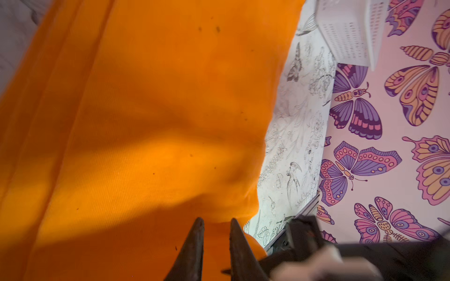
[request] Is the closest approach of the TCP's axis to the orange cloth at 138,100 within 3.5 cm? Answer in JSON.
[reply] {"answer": false}
